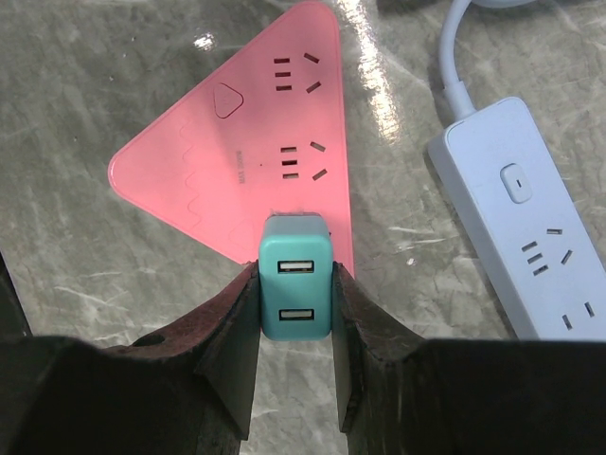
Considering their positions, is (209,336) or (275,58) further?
(275,58)

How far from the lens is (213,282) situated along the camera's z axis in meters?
0.230

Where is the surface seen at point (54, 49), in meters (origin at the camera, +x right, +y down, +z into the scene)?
(-0.156, -0.107, 0.225)

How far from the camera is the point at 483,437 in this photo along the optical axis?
0.029 meters

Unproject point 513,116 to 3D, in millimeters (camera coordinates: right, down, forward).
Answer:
(95, -51, 172)

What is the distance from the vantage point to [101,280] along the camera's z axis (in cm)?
23.9

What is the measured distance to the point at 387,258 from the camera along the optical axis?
21.5cm

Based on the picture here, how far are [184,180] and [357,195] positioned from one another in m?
0.094

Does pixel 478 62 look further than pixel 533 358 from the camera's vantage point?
Yes

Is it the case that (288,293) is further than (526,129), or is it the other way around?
(526,129)

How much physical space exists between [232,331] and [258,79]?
13.3 cm

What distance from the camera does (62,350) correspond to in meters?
0.034

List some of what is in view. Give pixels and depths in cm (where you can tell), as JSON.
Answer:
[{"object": "pink triangular power strip", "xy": [241, 156], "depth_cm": 17.8}, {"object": "teal plug adapter", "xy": [295, 301]}]

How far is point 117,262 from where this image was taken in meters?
0.236

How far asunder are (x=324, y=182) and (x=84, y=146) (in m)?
0.158

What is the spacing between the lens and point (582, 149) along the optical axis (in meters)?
0.195

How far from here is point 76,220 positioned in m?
0.237
